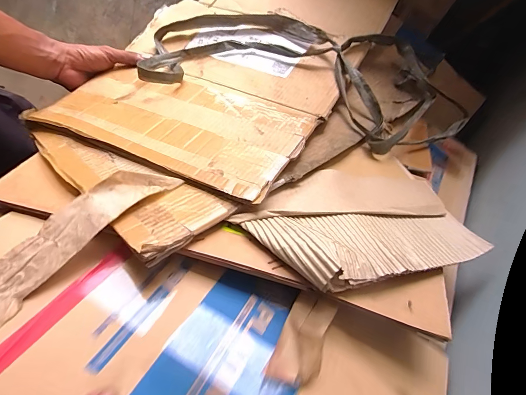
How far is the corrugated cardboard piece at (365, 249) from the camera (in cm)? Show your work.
Opposite edges: (270, 251), (492, 245)
Actual span ≈ 22.8 cm
Apparent span = √((492 − 270)² + (251 − 245)²) = 222 px
Focal length ≈ 330 px
Distance from the camera = focal length × actual span / apparent span = 330 × 22.8 / 222 = 33.9 cm
